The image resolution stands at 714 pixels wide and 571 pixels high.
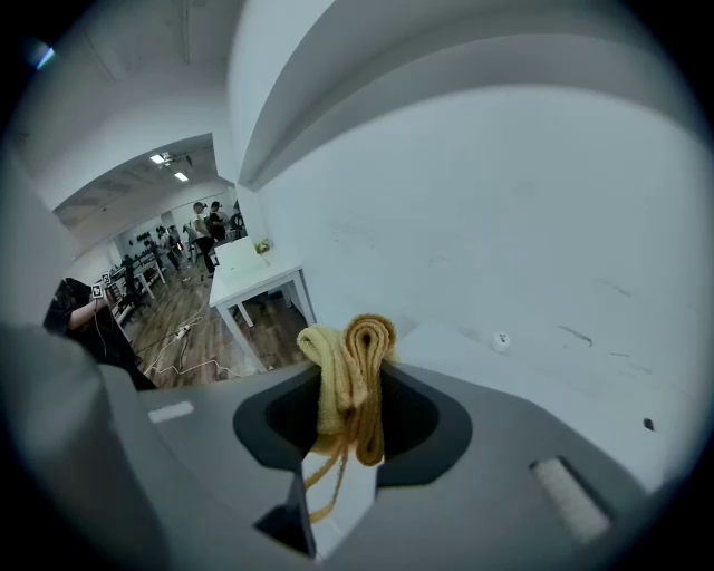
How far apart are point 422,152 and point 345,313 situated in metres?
0.71

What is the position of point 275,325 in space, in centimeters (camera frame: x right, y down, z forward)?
(-91.0, 49.4, 175.8)

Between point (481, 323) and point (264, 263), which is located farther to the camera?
point (264, 263)

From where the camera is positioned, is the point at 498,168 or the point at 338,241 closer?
the point at 498,168

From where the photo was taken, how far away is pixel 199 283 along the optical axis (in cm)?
313.9

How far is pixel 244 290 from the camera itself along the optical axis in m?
0.91

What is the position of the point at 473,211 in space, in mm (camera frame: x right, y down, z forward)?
(198, -118, 238)

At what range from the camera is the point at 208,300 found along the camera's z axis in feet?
7.94

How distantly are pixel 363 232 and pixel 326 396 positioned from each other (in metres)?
0.46

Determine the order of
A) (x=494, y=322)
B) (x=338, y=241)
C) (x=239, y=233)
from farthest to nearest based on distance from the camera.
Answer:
1. (x=239, y=233)
2. (x=338, y=241)
3. (x=494, y=322)

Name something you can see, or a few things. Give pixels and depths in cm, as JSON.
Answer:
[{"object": "yellow cloth", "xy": [350, 379], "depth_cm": 8.5}]

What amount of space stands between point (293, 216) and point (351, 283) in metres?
0.56

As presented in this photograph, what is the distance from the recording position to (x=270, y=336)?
1621mm

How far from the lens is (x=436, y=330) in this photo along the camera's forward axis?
9.12 inches

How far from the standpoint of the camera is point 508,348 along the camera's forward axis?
0.20 m

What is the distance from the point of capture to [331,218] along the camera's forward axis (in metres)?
0.59

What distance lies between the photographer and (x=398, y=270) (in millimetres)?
430

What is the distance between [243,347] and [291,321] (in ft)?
2.48
